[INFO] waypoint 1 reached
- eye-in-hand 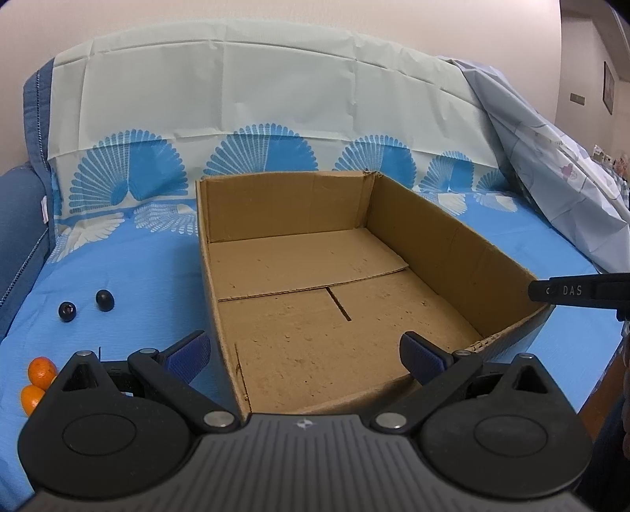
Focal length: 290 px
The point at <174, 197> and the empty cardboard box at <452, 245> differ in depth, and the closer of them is the empty cardboard box at <452, 245>.
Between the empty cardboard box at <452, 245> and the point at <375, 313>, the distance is 5.0 in.
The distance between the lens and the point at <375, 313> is 12.9 in.
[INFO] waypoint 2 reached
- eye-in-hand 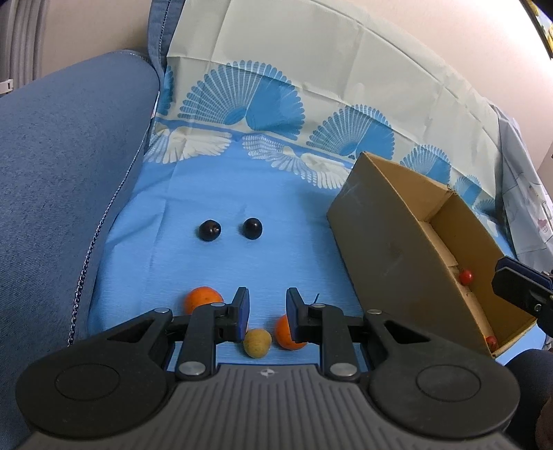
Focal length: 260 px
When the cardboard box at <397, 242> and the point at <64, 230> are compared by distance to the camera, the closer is the point at <64, 230>.
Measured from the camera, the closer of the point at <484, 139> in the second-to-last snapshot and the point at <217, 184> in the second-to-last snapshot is the point at <217, 184> in the second-to-last snapshot.
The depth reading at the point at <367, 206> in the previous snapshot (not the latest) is 18.8 in.
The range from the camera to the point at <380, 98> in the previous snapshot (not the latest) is 25.8 in.
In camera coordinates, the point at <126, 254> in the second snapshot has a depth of 10.0 in.
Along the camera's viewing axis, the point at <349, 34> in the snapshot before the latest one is 22.4 in out.
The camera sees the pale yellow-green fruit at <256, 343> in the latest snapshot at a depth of 8.7 in.
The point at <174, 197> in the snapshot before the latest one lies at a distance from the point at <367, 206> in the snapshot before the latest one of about 15.3 in.
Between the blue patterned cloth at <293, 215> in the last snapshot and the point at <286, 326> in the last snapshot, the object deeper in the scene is the blue patterned cloth at <293, 215> in the last snapshot.
